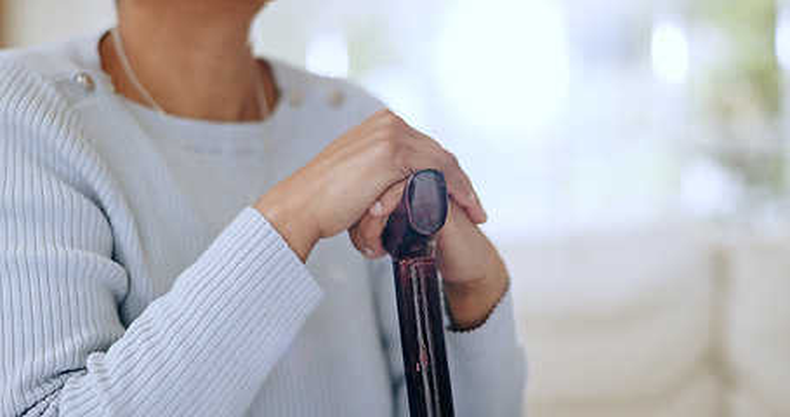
Operator: How wide is the dark red cane handle near (417, 216) from the gripper's point of view? In millimeters, please.
Robot: It measures about 33 millimeters.
Operator: Depth to the dark red cane handle near (417, 216), please. In millimeters, please.
Robot: Maybe 804 millimeters.
